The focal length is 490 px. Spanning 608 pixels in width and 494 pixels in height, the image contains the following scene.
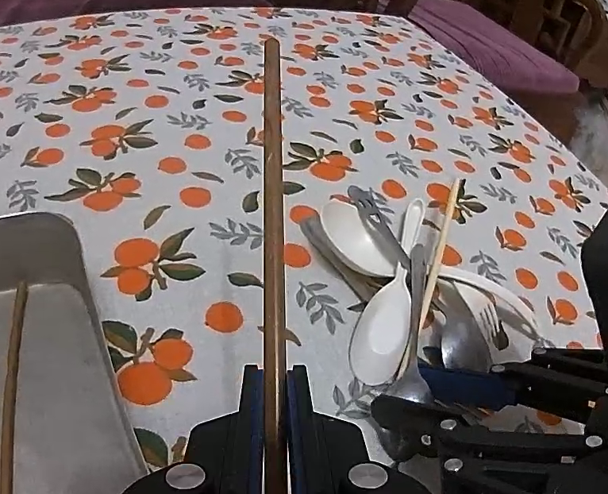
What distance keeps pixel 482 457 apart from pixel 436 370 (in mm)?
75

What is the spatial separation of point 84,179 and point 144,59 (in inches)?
8.40

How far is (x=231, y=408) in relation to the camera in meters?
0.231

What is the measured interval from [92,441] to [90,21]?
0.530 meters

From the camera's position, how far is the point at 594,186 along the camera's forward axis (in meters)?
0.490

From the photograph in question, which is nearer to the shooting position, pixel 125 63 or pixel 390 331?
pixel 390 331

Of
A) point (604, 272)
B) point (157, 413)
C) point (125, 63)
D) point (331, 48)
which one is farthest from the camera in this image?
point (331, 48)

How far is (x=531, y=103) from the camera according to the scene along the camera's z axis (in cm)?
109.0

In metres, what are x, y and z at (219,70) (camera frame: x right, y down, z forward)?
(-0.086, -0.184, 0.480)

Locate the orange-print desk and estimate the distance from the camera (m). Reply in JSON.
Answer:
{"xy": [150, 117], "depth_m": 0.395}

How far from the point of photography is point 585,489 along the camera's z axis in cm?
12.6

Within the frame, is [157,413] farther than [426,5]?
No

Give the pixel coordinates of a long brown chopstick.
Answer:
(273, 228)

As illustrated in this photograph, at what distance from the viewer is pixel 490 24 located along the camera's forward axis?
126.5 centimetres

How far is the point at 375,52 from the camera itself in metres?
0.601

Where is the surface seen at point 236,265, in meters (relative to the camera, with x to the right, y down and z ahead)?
(-0.041, 0.011, 0.297)

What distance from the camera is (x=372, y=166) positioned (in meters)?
0.403

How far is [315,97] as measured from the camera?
0.474 metres

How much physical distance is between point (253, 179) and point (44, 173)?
158mm
